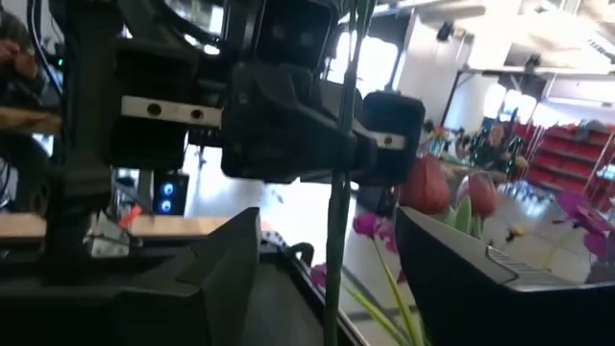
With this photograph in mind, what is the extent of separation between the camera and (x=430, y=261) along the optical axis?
0.082m

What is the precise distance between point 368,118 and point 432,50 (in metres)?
4.809

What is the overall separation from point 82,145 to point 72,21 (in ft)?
0.513

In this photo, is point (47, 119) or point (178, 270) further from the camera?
point (47, 119)

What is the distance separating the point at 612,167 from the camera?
439.5 cm

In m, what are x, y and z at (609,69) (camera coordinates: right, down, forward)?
(4.105, -1.342, 4.173)

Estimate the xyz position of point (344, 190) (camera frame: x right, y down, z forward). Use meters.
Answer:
(0.016, 0.008, 0.125)

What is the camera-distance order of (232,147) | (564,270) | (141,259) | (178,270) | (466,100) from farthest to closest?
(466,100)
(564,270)
(141,259)
(232,147)
(178,270)

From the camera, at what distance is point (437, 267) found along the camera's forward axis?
78 millimetres

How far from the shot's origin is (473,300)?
0.066 m

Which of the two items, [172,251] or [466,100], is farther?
[466,100]

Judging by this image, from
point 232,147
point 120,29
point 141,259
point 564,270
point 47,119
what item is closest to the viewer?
point 232,147

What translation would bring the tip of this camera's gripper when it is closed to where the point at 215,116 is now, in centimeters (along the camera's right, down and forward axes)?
(-5.5, -4.5, 4.6)

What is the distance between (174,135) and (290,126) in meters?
0.064

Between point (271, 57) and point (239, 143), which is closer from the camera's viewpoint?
point (239, 143)

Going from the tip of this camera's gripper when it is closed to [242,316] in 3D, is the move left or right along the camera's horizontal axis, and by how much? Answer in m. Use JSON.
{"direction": "left", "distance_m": 0.027}

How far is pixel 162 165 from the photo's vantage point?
0.161 meters

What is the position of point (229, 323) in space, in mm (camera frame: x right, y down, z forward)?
(-18, 36, 74)

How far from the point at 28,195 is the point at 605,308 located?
6.509 feet

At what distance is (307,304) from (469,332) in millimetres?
487

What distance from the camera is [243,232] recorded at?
0.084 metres

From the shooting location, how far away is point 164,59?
0.148 metres

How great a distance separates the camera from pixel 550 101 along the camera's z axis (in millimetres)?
4652

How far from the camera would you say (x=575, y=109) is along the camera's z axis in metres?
4.547

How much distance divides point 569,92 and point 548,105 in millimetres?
298

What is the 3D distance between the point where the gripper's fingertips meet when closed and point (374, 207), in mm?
3478

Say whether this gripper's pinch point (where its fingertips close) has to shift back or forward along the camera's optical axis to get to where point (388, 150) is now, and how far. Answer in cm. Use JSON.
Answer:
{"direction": "forward", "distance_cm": 8.8}
